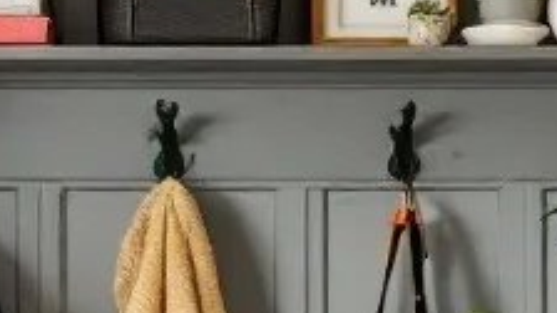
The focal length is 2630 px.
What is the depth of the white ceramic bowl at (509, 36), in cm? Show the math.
Endpoints: (461, 36), (547, 35)
True size ≈ 11.4 cm
Size in pixels = √((547 − 461)² + (36 − 35)²) = 86 px
Distance = focal length × true size / size in pixels = 2630 × 11.4 / 86 = 348.6 cm
